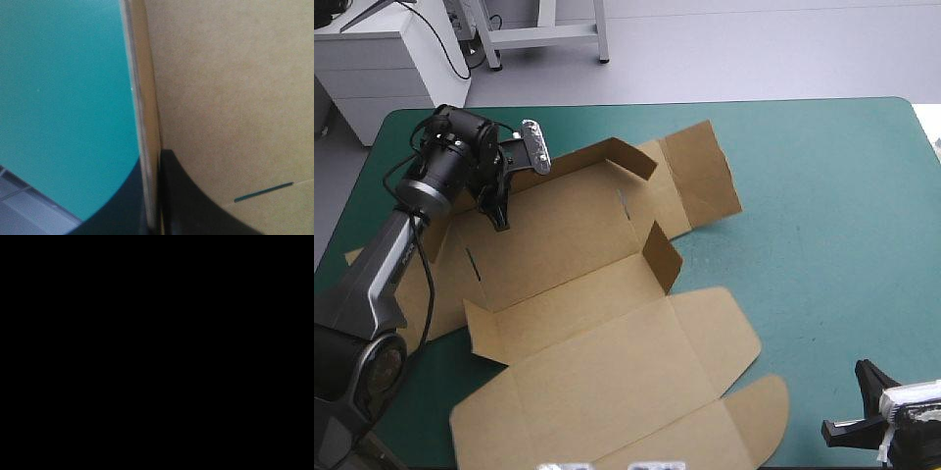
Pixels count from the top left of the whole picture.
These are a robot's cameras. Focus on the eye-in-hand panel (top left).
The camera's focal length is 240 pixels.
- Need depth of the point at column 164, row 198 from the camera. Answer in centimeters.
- 9.7 cm
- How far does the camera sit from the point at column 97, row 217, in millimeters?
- 67 mm
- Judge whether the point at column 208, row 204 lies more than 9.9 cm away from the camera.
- no
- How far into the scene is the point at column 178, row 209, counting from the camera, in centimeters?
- 7.0 cm
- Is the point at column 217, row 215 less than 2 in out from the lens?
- no
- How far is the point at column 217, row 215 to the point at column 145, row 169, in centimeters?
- 3.6 cm
